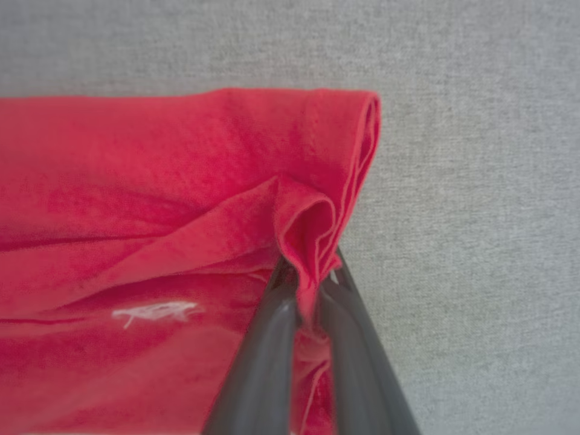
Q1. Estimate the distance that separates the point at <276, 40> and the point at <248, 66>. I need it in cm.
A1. 1.3

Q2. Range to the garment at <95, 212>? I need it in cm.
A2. 9.5

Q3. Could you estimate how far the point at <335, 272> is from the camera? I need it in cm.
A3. 8.8

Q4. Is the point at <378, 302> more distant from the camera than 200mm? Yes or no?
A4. no

